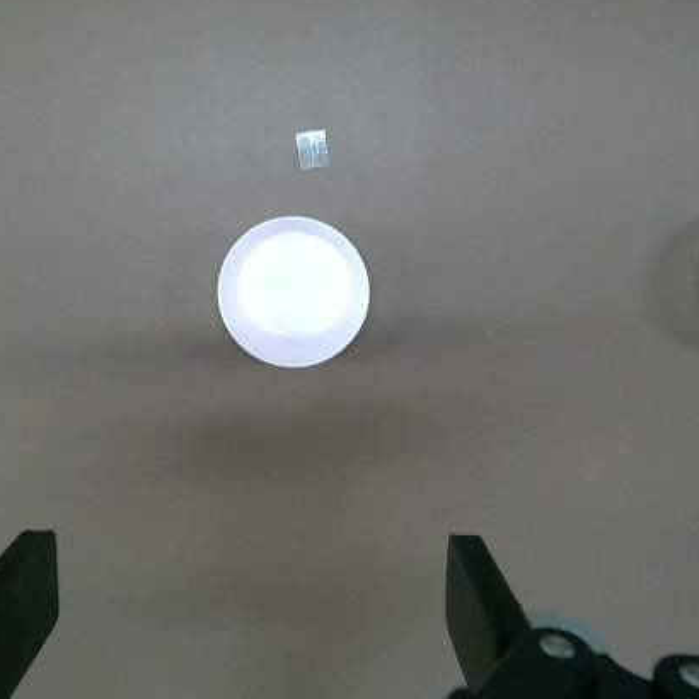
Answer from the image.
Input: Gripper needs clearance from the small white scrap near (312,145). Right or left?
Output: Left
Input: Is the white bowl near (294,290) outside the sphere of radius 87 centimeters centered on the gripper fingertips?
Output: Nope
